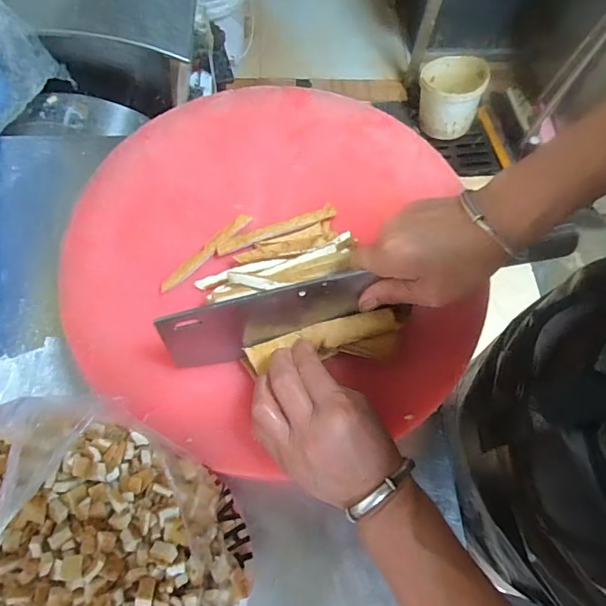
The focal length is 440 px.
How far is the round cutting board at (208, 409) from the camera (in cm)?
41.4
